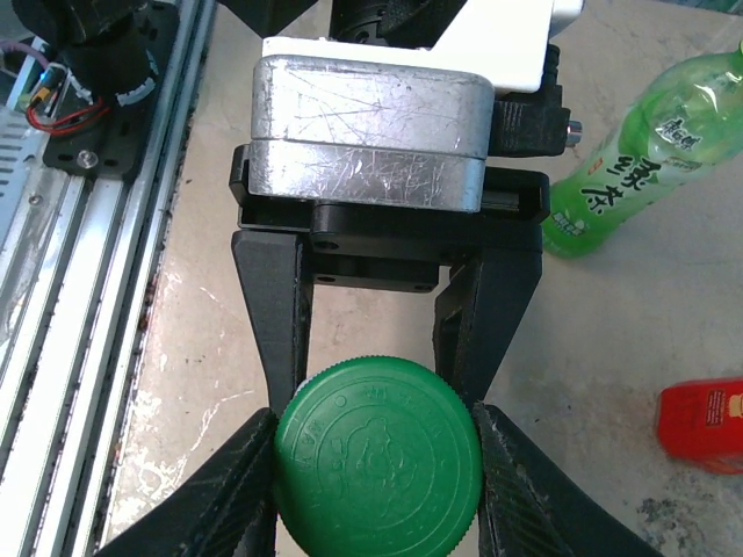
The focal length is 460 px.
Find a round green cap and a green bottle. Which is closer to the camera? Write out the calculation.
Round green cap: at (380, 461), depth ~ 8.1 cm
Green bottle: at (682, 128), depth ~ 26.3 cm
Comparison: 8.1 < 26.3
Closer: round green cap
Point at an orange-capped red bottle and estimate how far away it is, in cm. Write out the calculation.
Position in the image: (700, 417)
Opposite edges: (700, 381), (700, 465)
Apparent span = 465 - 381 = 84 px
Actual span ~ 6.2 cm
Distance = focal length * actual span / apparent span = 460 * 6.2 / 84 = 34.0 cm
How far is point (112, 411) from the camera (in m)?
0.310
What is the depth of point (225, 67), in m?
0.430
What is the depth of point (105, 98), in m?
0.378
